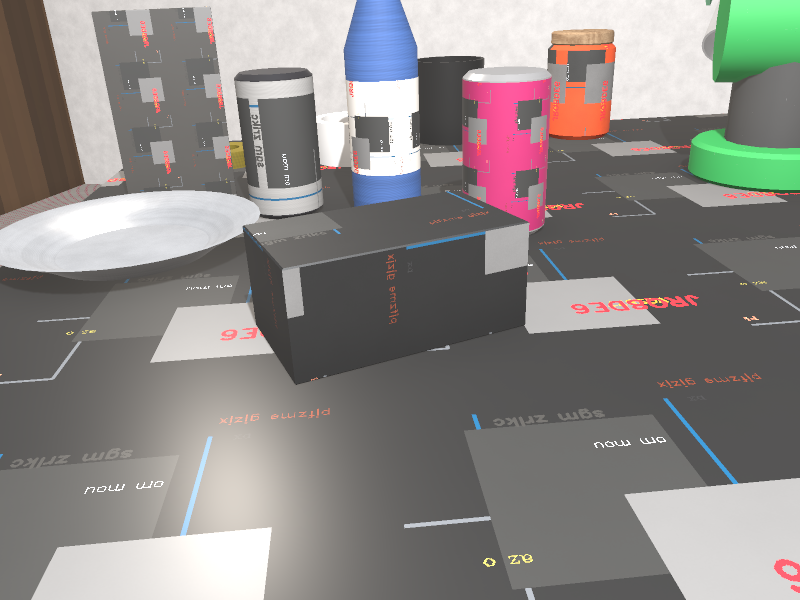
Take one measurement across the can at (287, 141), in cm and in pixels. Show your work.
Physical span ≈ 6.3 cm
Edge pixels: (243, 146), (317, 139)
Span in the image = √((317 - 243)² + (146 - 139)²) = 74 px
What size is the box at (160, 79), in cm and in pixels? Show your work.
Physical span ≈ 15.6 cm
Edge pixels: (150, 9), (176, 190)
Span in the image = √((176 - 150)² + (190 - 9)²) = 183 px
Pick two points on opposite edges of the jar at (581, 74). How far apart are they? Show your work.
Physical span ≈ 12.9 cm
Edge pixels: (581, 29), (581, 139)
Span in the image = 139 - 29 = 110 px
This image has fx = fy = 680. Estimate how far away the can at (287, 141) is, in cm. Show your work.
Depth = focal length × physical span / span in the image = 680 × 6.3 / 74 = 57.9 cm
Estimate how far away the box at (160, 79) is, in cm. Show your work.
Depth = focal length × physical span / span in the image = 680 × 15.6 / 183 = 58.0 cm
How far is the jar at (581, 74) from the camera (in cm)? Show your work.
Depth = focal length × physical span / span in the image = 680 × 12.9 / 110 = 79.7 cm
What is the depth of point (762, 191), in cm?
62.2
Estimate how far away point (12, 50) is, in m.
3.699
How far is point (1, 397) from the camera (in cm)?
34.2
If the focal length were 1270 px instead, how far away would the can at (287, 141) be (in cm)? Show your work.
Depth = focal length × physical span / span in the image = 1270 × 6.3 / 74 = 108.1 cm
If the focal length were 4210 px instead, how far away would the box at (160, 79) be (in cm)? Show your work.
Depth = focal length × physical span / span in the image = 4210 × 15.6 / 183 = 358.9 cm
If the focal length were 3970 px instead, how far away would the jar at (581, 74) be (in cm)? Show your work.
Depth = focal length × physical span / span in the image = 3970 × 12.9 / 110 = 465.6 cm
